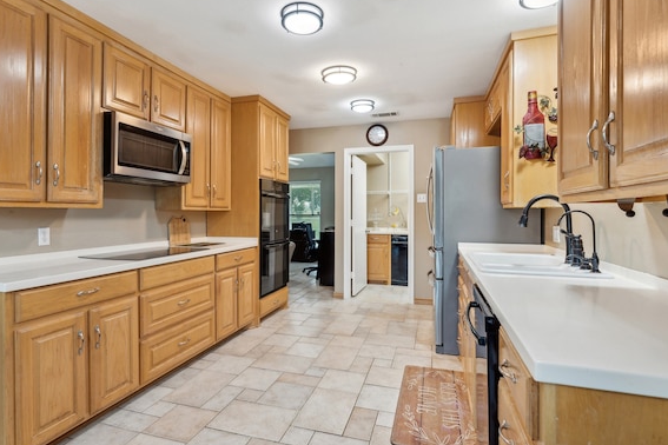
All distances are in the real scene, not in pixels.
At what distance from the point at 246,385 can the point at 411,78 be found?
2864 mm

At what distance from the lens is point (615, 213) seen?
176 centimetres

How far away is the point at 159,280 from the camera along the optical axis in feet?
7.85

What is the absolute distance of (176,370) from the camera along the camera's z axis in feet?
8.71

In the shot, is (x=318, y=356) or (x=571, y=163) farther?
(x=318, y=356)

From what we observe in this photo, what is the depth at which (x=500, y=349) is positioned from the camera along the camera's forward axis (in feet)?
3.86

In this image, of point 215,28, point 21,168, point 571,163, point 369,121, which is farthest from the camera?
point 369,121

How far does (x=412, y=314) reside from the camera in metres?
4.19

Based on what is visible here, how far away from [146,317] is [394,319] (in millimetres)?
2559

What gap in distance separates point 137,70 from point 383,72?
197cm

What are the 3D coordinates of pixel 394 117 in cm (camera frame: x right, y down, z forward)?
(75, -133, 457)

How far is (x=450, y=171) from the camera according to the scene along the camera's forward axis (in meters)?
3.10

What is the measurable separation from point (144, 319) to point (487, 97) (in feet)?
11.9

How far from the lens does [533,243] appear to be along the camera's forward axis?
3.00 meters

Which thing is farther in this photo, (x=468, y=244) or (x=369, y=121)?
(x=369, y=121)

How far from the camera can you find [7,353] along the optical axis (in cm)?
153

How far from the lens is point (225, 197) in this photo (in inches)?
147

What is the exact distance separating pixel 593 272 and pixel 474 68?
203 centimetres

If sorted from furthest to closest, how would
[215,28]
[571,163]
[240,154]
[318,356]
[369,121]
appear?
[369,121]
[240,154]
[318,356]
[215,28]
[571,163]

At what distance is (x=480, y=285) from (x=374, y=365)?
1.52 meters

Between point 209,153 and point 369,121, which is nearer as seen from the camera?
point 209,153

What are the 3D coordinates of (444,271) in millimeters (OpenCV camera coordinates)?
(935, 413, 3127)

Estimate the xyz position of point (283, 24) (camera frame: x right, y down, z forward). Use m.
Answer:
(-0.32, -1.24, 2.24)
